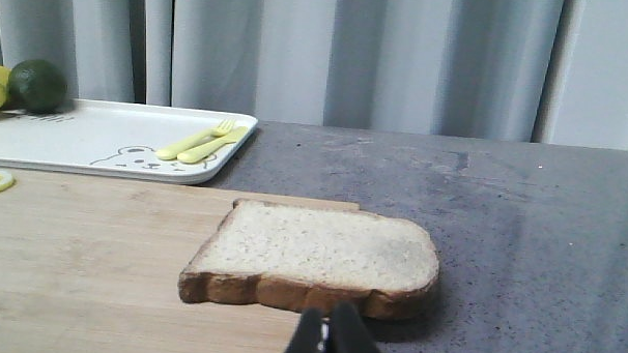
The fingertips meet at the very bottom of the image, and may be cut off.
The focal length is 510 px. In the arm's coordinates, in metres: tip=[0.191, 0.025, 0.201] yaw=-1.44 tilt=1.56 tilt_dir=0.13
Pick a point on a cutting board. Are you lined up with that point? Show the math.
Cutting board: pixel (102, 347)
Going straight down, the gripper lands: below the image
Error right in the image ≈ -0.101 m
Error up in the image ≈ 0.095 m
Image right, in the arm's axes = (cos(yaw), sin(yaw)) = (cos(-1.44), sin(-1.44)) = (0.130, -0.991)
Image up, in the arm's axes = (-sin(yaw), cos(yaw)) = (0.991, 0.130)
Move = error right · image right + error up · image up = -0.101 · (0.130, -0.991) + 0.095 · (0.991, 0.130) = (0.081, 0.112) m
New position = tip + move = (0.191, 0.025) + (0.081, 0.112) = (0.272, 0.137) m
Length of the move = √(0.081² + 0.112²) = 0.138 m
Lined up (within 0.02 m)? 0.138 ≥ 0.02, so no
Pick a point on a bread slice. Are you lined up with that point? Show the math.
Bread slice: pixel (279, 256)
Going straight down, the gripper lands: below the image
Error right in the image ≈ -0.027 m
Error up in the image ≈ 0.162 m
Image right, in the arm's axes = (cos(yaw), sin(yaw)) = (cos(-1.44), sin(-1.44)) = (0.130, -0.991)
Image up, in the arm's axes = (-sin(yaw), cos(yaw)) = (0.991, 0.130)
Move = error right · image right + error up · image up = -0.027 · (0.130, -0.991) + 0.162 · (0.991, 0.130) = (0.157, 0.048) m
New position = tip + move = (0.191, 0.025) + (0.157, 0.048) = (0.348, 0.073) m
Length of the move = √(0.157² + 0.048²) = 0.164 m
Lined up (within 0.02 m)? 0.164 ≥ 0.02, so no
